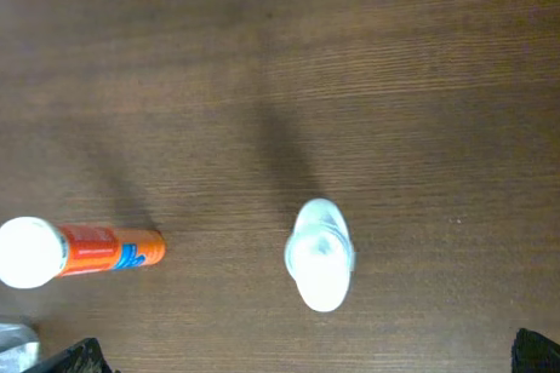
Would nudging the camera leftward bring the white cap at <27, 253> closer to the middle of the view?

yes

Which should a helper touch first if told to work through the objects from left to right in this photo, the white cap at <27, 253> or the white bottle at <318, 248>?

the white cap

